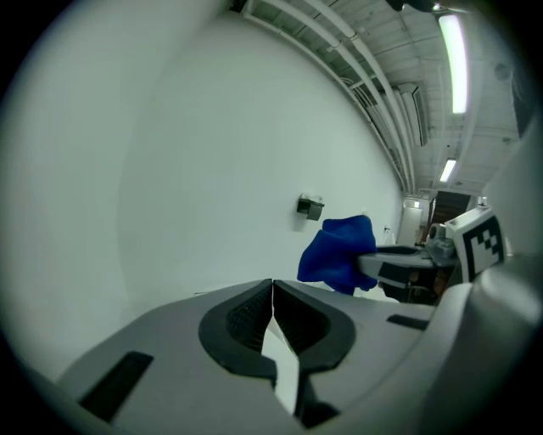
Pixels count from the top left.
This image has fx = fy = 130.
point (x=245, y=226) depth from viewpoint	72.1 cm
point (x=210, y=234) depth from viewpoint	62.9 cm
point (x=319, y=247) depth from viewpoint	16.3 cm
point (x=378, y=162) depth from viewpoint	164.0 cm
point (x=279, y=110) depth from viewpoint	68.3 cm
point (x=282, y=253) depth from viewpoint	89.8 cm
